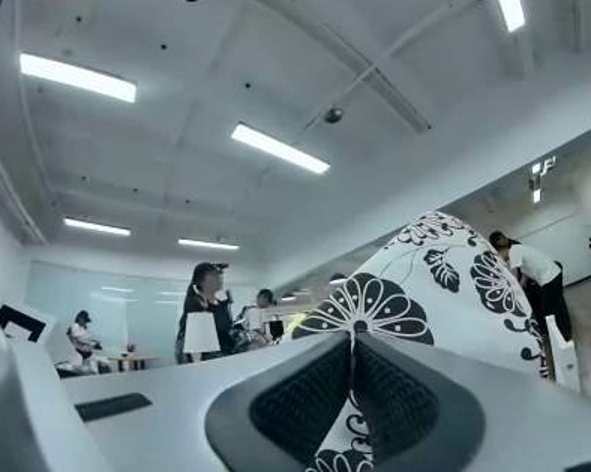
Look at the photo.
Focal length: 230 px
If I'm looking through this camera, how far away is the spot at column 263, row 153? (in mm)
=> 3460 millimetres
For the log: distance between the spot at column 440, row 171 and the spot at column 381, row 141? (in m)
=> 1.111 metres
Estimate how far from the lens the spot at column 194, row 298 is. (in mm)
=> 1524 millimetres
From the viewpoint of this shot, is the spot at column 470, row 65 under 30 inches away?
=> no
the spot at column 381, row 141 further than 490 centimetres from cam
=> no
